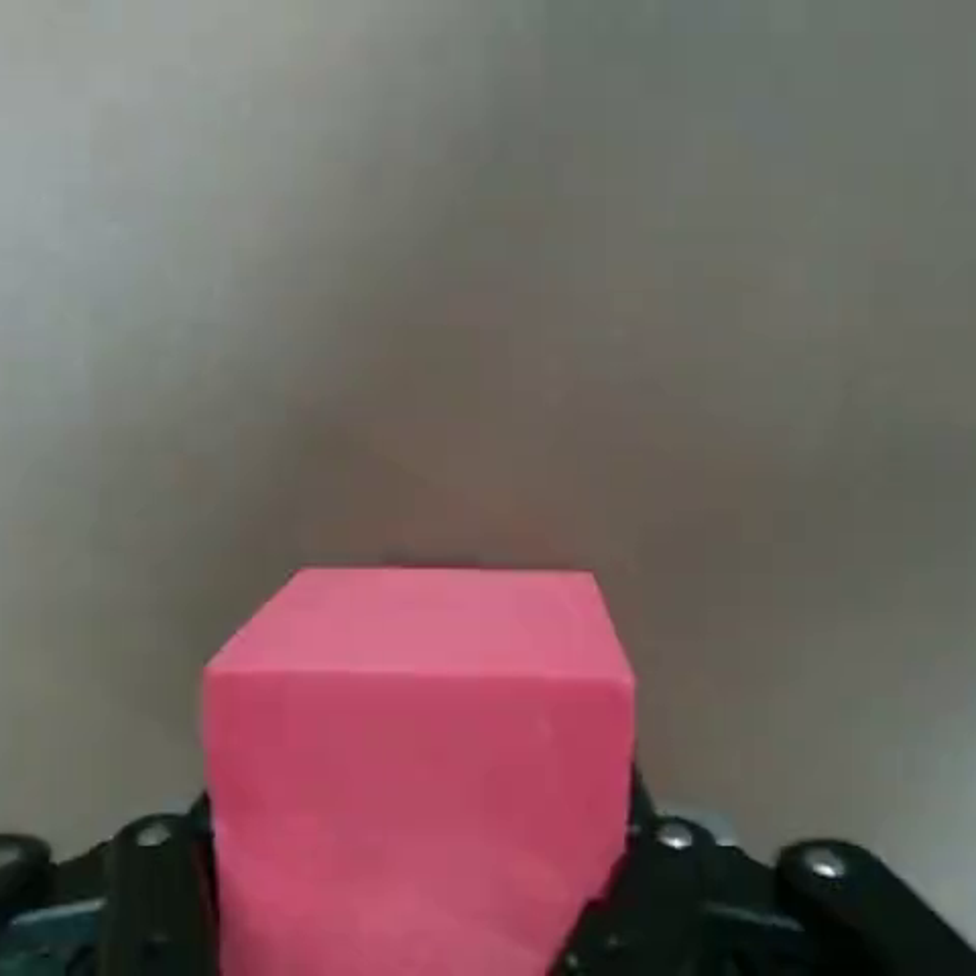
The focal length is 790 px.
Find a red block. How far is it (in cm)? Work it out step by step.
Pixel: (419, 730)
Endpoints: (208, 772), (627, 772)
Span in the image = 627 - 208 = 419 px
Real span ≈ 5.5 cm
Depth = focal length · real span / span in the image = 790 · 5.5 / 419 = 10.4 cm
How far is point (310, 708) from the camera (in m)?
0.102
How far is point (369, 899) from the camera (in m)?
0.106
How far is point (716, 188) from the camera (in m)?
0.149
